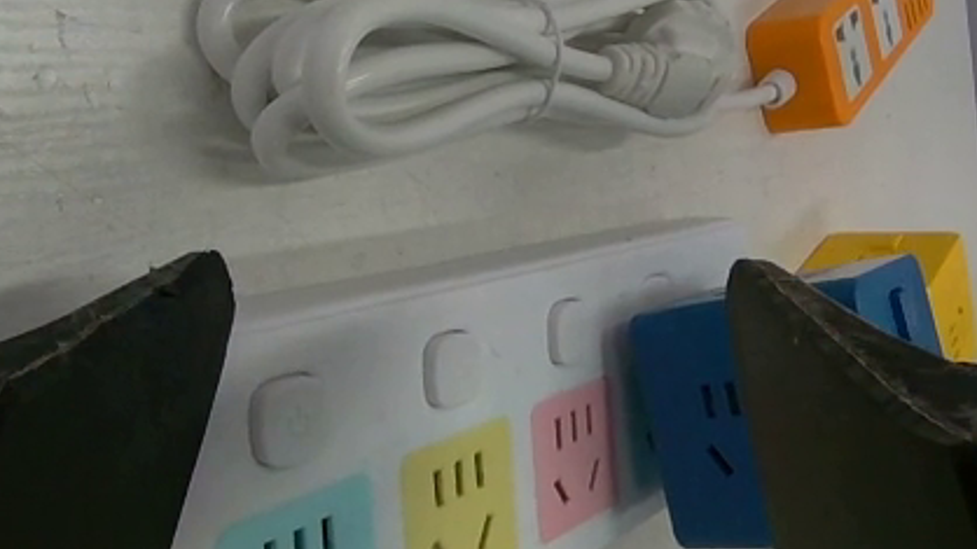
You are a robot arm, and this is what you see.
For the white power strip at (442, 424) versus the yellow cube at (940, 248), the item nearer the tool tip is the white power strip.
Along where the gripper points, the separation between its tips and the orange power strip at (854, 15) is 215 mm.
Centering the tool tip on the orange power strip at (854, 15) calls for a sideways translation of 150 mm right.
